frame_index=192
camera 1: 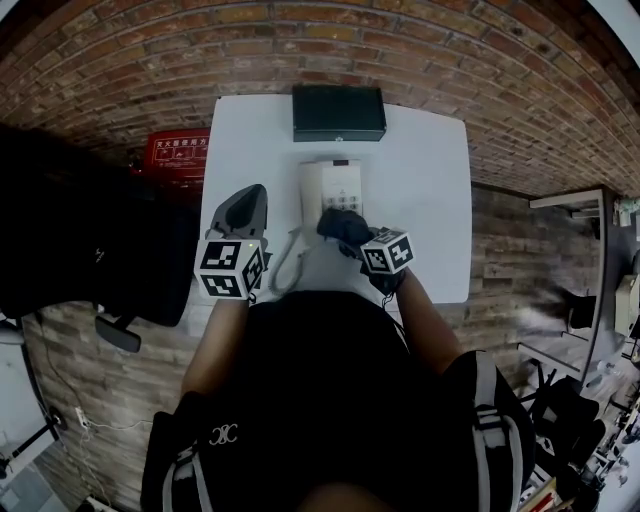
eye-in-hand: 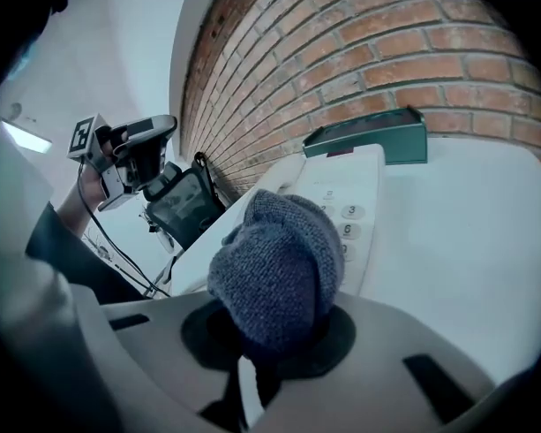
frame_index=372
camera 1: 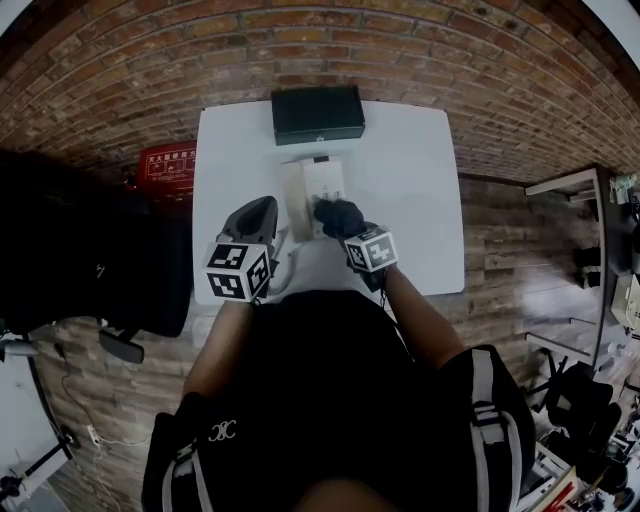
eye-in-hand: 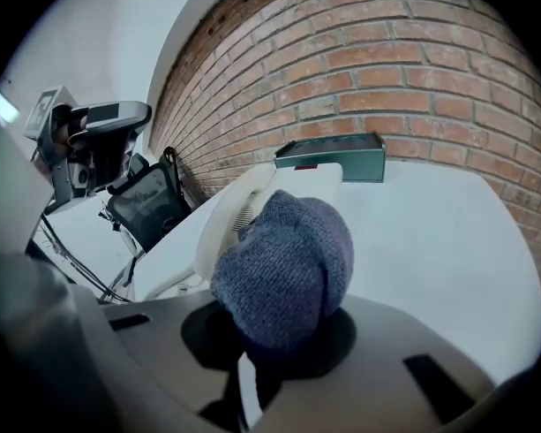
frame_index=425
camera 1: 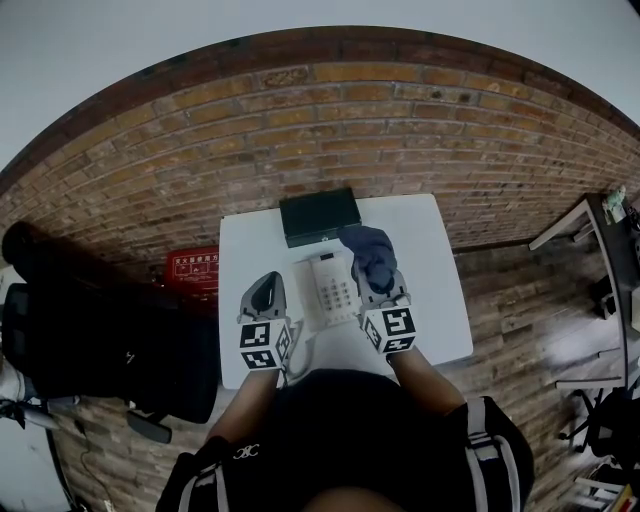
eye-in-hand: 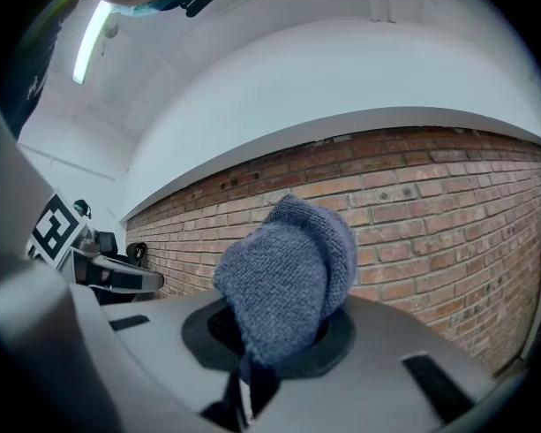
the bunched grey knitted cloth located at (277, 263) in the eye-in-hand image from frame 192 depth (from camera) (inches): 2.4
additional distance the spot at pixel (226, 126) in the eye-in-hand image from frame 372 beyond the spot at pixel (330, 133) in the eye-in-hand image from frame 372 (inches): 8.1
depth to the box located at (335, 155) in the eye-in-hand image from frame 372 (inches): 9.4
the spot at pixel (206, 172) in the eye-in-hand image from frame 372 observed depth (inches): 37.6
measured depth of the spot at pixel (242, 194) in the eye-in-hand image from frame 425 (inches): 22.6
